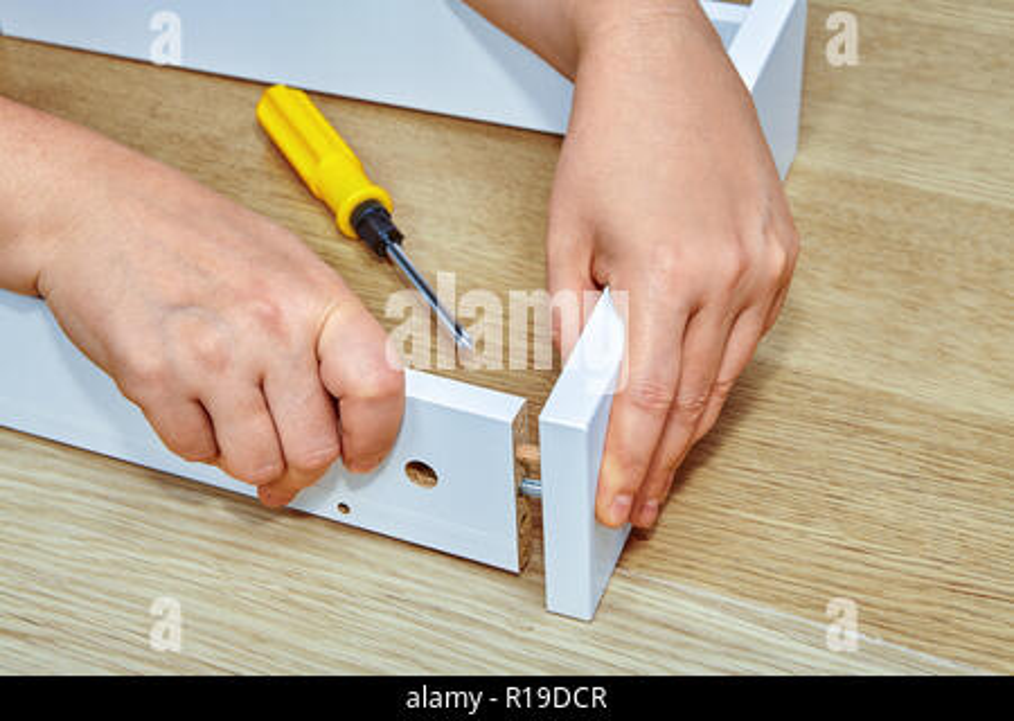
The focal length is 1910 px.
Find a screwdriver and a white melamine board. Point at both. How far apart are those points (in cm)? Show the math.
Screwdriver: pixel (343, 188), depth ≈ 79.9 cm
White melamine board: pixel (580, 469), depth ≈ 61.8 cm
Gap in the image plane ≈ 14.2 cm
Depth gap = 79.9 - 61.8 = 18.1 cm
Distance = √(gap in the image plane² + depth gap²) = √(14.2² + 18.1²) = 23.0 cm
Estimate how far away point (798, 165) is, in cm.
84.0
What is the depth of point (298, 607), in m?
0.67
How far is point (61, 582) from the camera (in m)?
0.68
